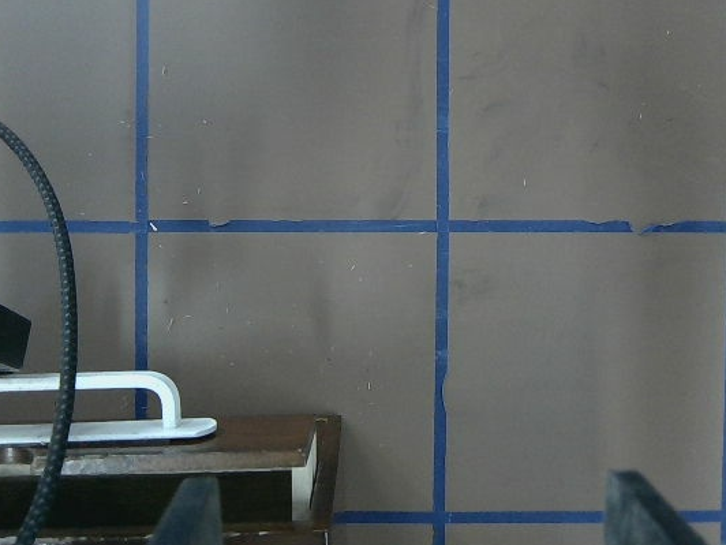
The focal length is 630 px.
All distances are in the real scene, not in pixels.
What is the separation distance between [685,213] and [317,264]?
30.2cm

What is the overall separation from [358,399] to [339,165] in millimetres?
190

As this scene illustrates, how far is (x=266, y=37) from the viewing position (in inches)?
19.90

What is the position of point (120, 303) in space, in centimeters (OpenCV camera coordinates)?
(-19.6, 2.5, 51.3)

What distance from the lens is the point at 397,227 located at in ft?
1.684

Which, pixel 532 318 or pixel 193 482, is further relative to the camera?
pixel 532 318

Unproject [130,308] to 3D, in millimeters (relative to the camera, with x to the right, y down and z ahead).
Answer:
(-189, 29, 513)

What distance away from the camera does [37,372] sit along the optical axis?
515 millimetres

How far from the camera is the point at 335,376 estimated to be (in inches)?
20.39

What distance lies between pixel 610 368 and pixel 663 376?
44mm

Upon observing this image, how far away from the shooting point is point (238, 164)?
0.510 metres

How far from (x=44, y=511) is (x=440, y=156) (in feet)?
1.196

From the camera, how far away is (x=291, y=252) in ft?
1.684

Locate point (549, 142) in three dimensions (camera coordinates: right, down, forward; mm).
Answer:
(151, -105, 512)

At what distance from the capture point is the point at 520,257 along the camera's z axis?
20.30 inches

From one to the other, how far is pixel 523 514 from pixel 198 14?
1.588 feet

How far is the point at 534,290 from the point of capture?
51.7 cm

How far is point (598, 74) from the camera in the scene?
0.510m

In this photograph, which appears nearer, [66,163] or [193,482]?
[193,482]

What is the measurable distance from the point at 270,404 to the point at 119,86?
28.4cm

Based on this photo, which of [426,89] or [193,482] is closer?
[193,482]
